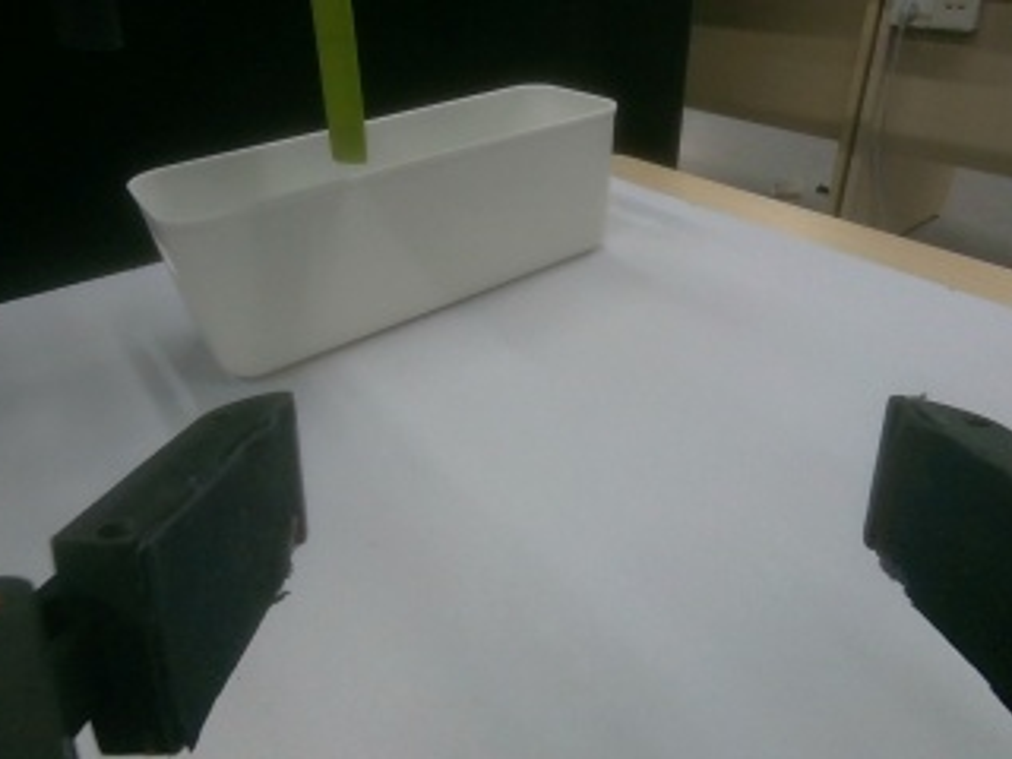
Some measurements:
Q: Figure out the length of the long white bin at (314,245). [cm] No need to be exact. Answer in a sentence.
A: The object referred to as the long white bin at (314,245) is roughly 26 cm long.
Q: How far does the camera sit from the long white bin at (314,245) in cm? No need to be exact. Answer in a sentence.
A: The camera sees the long white bin at (314,245) at a depth of 34 cm.
